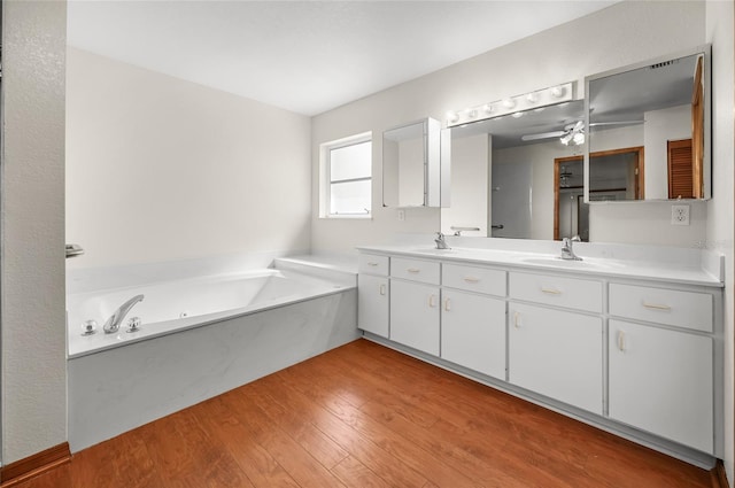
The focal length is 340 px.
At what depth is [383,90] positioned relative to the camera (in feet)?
11.0

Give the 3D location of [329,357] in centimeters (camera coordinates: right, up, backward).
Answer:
(-29, -87, -257)

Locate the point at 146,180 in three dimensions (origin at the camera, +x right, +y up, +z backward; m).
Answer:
(-1.94, 0.55, -2.95)

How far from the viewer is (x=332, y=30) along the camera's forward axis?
7.64 feet

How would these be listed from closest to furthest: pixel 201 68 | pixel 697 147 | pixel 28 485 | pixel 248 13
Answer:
pixel 28 485 → pixel 697 147 → pixel 248 13 → pixel 201 68

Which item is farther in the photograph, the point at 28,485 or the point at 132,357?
the point at 132,357

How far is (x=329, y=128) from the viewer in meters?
3.98

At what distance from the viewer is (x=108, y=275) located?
2.76 meters

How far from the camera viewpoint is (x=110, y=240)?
2.78 m

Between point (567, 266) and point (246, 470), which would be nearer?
point (246, 470)

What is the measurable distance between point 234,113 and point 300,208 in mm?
1262

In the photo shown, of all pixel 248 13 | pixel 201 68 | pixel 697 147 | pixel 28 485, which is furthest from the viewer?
pixel 201 68

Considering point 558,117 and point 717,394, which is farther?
point 558,117

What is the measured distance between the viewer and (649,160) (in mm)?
1879

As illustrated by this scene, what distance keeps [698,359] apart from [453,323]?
1.17 metres

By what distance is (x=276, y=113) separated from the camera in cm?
385

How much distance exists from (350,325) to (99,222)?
2207 millimetres

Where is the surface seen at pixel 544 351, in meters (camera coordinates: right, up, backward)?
(0.96, -0.59, -1.83)

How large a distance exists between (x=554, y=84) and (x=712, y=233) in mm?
1296

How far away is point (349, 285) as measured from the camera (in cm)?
300

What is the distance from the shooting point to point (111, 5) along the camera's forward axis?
6.78ft

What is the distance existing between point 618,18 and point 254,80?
2804 mm

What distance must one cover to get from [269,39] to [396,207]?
169cm
